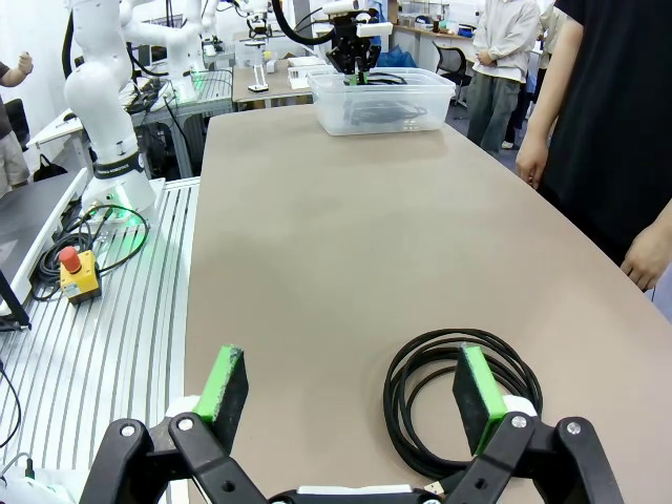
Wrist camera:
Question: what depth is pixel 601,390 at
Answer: Around 12.5 inches.

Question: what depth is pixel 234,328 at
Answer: Around 15.6 inches.

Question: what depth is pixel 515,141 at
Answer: Around 125.6 inches.

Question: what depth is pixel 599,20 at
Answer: Around 20.2 inches.

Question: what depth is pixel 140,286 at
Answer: Around 26.1 inches.

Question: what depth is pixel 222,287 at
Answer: Around 17.6 inches.

